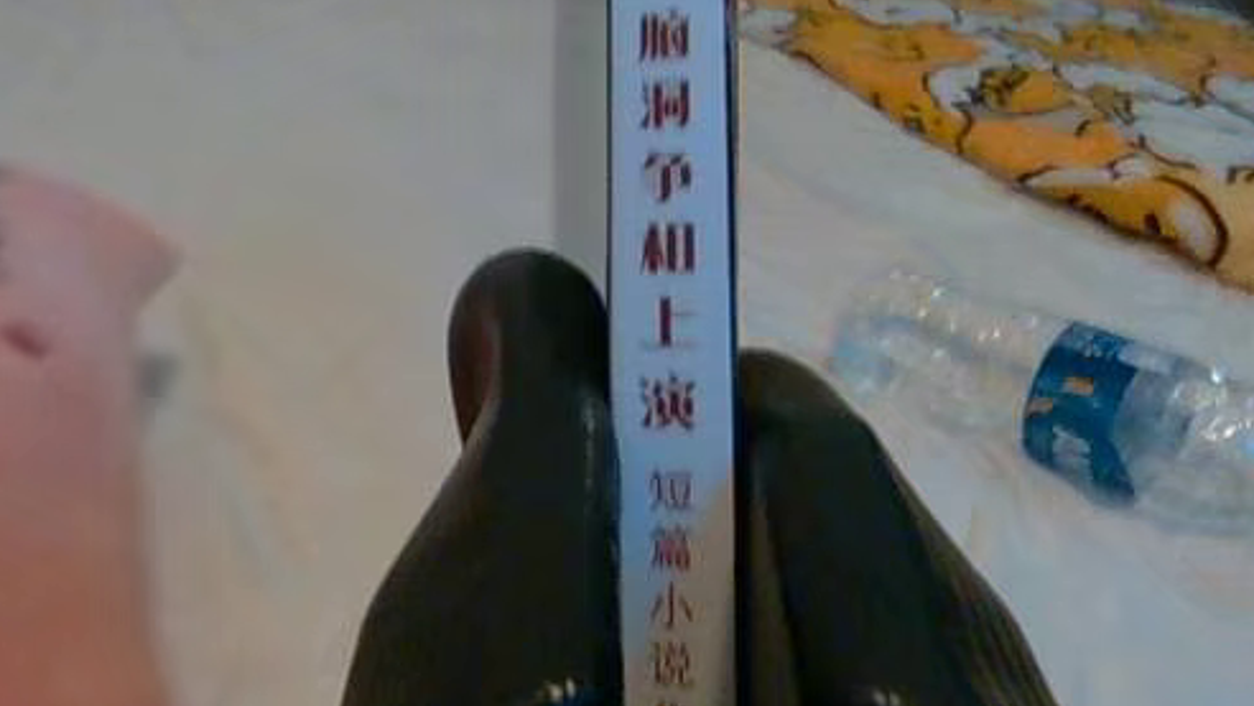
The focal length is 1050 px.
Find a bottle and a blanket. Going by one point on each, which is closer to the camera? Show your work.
Bottle: at (1171, 439), depth ≈ 41.2 cm
Blanket: at (1211, 133), depth ≈ 84.6 cm
Compare the depths: 41.2 < 84.6
Closer to the camera: bottle
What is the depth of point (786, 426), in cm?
7.9
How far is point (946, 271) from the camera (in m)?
0.592
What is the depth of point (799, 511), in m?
0.071
